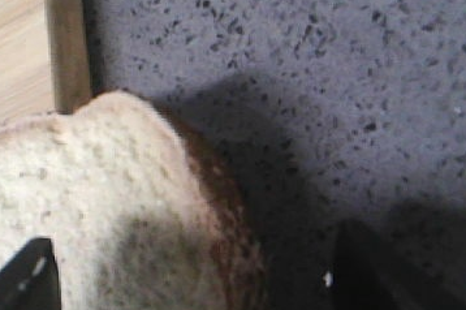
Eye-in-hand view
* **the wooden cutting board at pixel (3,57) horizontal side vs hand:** Left.
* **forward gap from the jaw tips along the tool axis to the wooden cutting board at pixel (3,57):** 9.3 centimeters.
